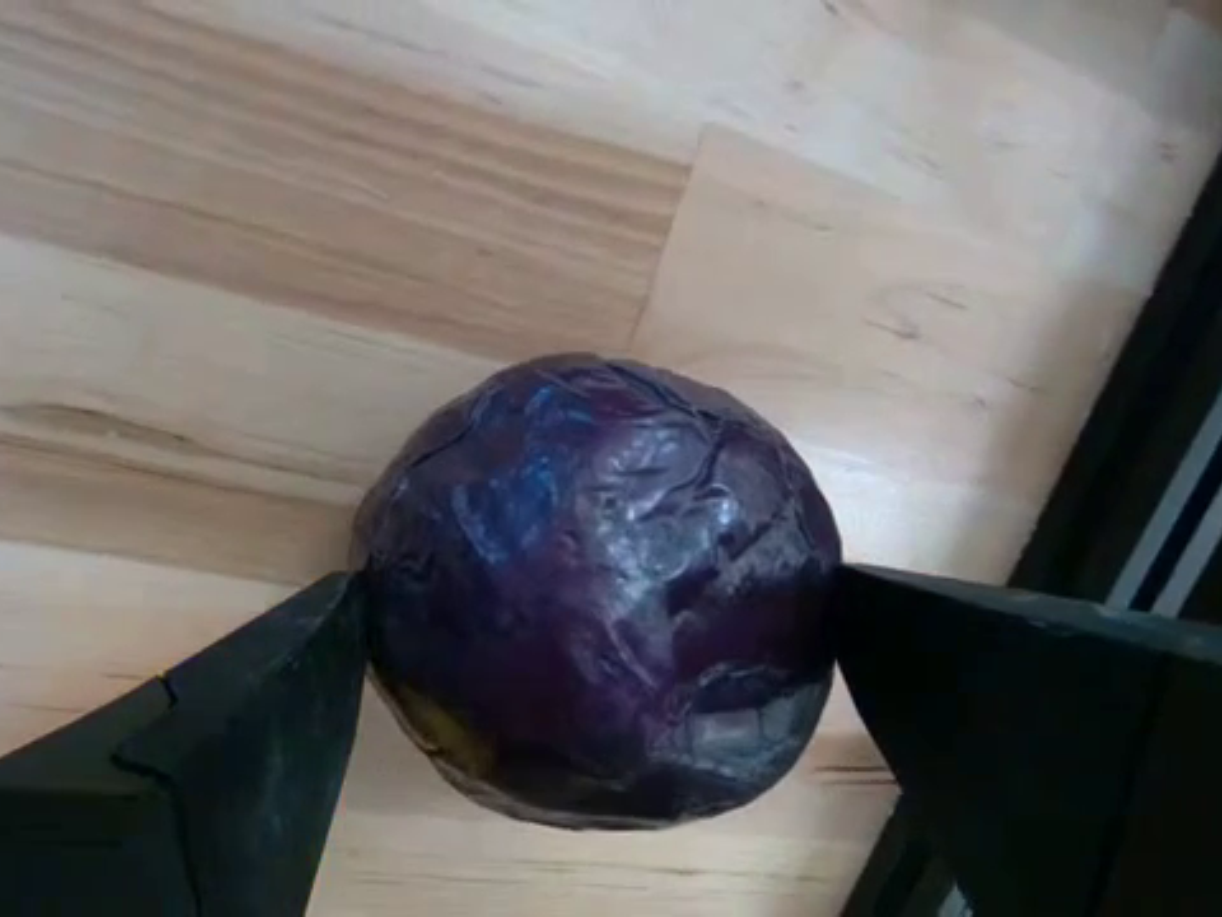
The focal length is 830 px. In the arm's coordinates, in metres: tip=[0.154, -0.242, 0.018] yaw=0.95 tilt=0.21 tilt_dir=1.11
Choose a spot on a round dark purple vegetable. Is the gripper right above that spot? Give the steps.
Round dark purple vegetable: at (602, 587)
Where the gripper would land: (605, 601)
Gap right in the image ≈ -0.006 m
Gap up in the image ≈ 0.012 m
Image right, in the arm's axes = (cos(yaw), sin(yaw)) = (cos(0.95), sin(0.95)) = (0.582, 0.813)
Image up, in the arm's axes = (-sin(yaw), cos(yaw)) = (-0.813, 0.582)
Move = gap right · image right + gap up · image up = -0.006 · (0.582, 0.813) + 0.012 · (-0.813, 0.582) = (-0.013, 0.002) m
Target = tip + move = (0.154, -0.242) + (-0.013, 0.002) = (0.141, -0.240) m
Length of the move = √((-0.013)² + 0.002²) = 0.013 m
Lined up (within 0.02 m)? 0.013 < 0.02, so yes
